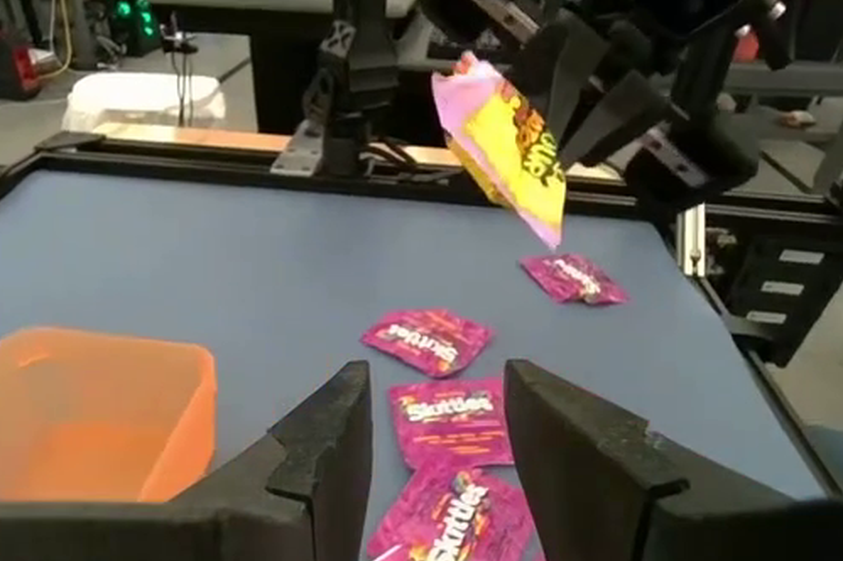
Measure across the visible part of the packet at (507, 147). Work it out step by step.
True span ≈ 7.0 cm
Edge pixels: (450, 74), (561, 217)
Span in the image = √((561 - 450)² + (217 - 74)²) = 181 px
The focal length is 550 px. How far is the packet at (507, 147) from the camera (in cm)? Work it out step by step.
Distance from the camera = focal length · true span / span in the image = 550 · 7.0 / 181 = 21.3 cm
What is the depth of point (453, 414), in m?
0.362
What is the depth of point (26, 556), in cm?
3.5
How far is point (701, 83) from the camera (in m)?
0.535
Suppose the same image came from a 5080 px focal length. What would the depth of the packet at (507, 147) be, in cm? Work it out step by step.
Distance from the camera = focal length · true span / span in the image = 5080 · 7.0 / 181 = 196.5 cm
